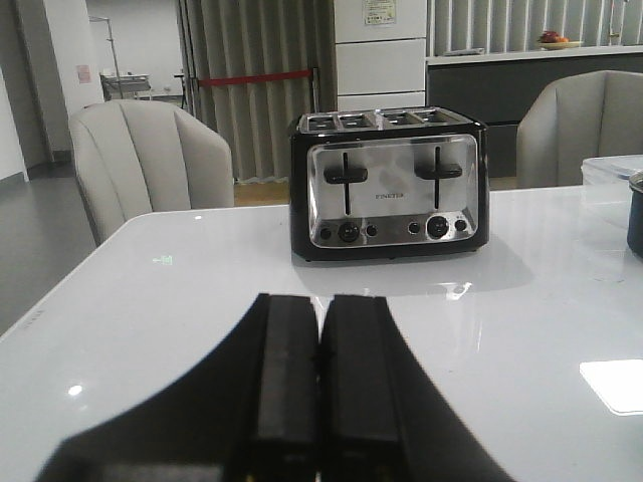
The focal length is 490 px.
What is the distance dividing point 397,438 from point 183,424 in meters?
0.030

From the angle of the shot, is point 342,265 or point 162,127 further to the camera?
point 162,127

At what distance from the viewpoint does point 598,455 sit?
33.3 cm

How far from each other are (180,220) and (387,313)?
829mm

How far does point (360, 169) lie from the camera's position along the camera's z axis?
2.024 feet

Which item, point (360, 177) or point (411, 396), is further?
point (360, 177)

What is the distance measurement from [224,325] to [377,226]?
0.232 meters

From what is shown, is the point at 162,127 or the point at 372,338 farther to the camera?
the point at 162,127

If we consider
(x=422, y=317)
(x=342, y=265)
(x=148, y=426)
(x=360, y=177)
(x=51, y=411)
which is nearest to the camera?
(x=148, y=426)

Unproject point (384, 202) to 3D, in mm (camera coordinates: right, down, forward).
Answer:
(79, -21, 631)

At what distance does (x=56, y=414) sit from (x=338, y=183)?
0.375 meters

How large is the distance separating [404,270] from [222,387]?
0.569m

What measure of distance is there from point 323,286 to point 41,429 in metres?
0.317

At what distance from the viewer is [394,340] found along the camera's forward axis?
9.8 centimetres

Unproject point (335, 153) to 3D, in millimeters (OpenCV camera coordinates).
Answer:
(16, -81, 611)

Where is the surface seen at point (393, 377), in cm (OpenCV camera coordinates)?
(1.2, 2.8, 8.6)

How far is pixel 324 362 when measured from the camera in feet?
0.307

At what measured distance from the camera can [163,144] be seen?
5.142 ft

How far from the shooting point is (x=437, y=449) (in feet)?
0.227

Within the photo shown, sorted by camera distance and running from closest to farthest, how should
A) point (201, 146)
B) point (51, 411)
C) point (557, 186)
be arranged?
point (51, 411)
point (201, 146)
point (557, 186)

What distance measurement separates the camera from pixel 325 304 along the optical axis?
554 millimetres

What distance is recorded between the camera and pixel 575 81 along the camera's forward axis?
5.459ft

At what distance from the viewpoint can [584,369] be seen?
42.2 cm
